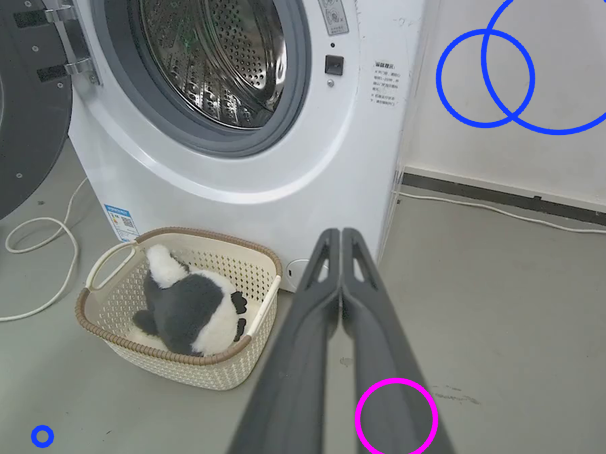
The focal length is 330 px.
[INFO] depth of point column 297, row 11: 37.5 cm.
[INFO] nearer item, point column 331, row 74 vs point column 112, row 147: Point column 331, row 74.
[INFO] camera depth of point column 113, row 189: 69.8 cm.
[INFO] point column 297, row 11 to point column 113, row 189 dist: 52.4 cm.
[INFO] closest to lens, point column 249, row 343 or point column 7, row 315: Point column 249, row 343.
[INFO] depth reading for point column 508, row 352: 61.1 cm.
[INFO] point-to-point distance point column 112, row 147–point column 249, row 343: 42.9 cm.
